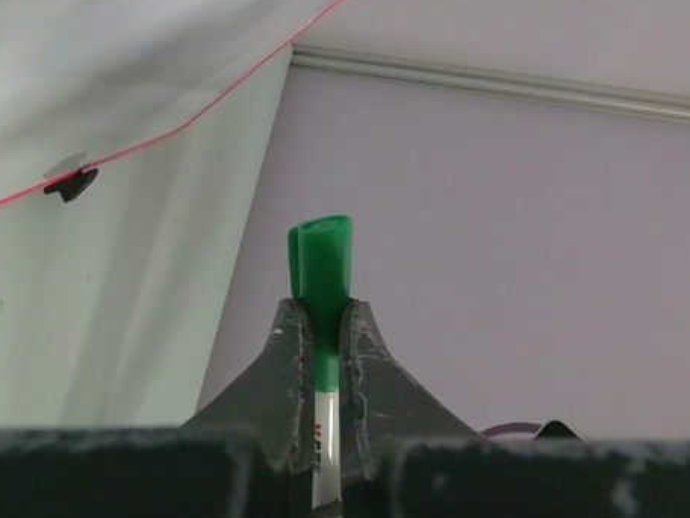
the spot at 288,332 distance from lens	0.119 m.
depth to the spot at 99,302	0.553 m.
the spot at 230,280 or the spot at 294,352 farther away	The spot at 230,280.
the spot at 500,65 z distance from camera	0.953 m.
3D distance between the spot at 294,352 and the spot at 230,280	0.849 m.
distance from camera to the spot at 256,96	0.867 m.
